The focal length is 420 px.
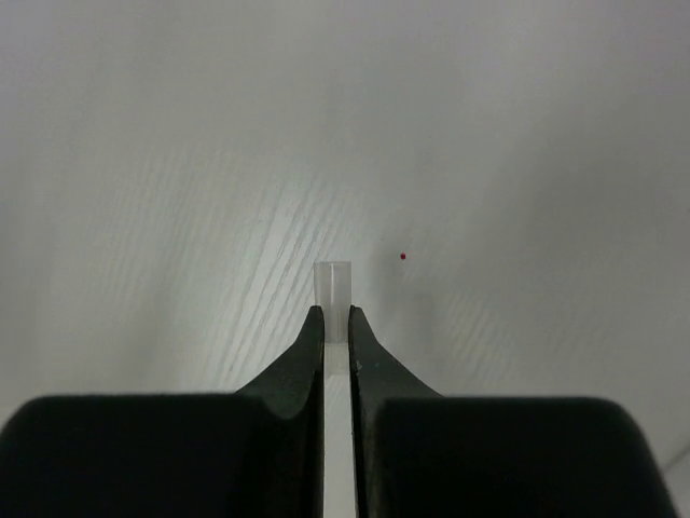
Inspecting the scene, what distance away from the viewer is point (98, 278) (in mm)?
230

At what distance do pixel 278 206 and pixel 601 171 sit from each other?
0.148 metres

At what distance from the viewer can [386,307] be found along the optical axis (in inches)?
8.01

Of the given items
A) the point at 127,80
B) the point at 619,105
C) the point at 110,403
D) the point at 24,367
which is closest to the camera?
the point at 110,403

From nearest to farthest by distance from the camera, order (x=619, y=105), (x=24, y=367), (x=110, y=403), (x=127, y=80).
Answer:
(x=110, y=403) < (x=619, y=105) < (x=127, y=80) < (x=24, y=367)

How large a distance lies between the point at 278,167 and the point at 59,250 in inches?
5.31

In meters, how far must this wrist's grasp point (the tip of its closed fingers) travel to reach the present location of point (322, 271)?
0.058

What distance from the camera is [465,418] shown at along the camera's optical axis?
0.034 m

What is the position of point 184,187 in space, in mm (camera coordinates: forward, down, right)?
(217, -38, -82)

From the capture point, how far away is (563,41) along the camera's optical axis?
18.2cm

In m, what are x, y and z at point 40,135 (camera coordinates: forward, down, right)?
(0.230, -0.069, -0.167)

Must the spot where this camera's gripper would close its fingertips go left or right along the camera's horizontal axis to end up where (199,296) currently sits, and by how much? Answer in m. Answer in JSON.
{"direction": "left", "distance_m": 0.073}

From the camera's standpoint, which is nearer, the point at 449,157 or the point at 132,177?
the point at 449,157

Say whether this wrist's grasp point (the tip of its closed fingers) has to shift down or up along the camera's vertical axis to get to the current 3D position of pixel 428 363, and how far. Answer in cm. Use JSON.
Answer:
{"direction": "down", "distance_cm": 2.9}

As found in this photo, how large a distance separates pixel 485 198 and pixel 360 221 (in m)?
0.059

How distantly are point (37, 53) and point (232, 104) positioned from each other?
117 mm

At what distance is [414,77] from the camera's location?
19.4 centimetres

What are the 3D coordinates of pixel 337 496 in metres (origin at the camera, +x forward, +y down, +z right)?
(0.214, 0.121, -0.003)

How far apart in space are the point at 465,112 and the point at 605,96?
59mm

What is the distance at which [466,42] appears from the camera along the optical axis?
18.9cm

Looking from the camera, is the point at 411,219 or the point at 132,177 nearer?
the point at 411,219

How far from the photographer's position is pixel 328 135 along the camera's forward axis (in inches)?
7.97

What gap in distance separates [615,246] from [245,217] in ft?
0.565

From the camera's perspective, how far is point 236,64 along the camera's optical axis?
20.8 cm

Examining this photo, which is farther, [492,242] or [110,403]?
[492,242]

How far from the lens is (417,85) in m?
0.194

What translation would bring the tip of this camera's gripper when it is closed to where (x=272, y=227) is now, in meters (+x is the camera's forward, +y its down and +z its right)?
(0.062, -0.037, -0.033)
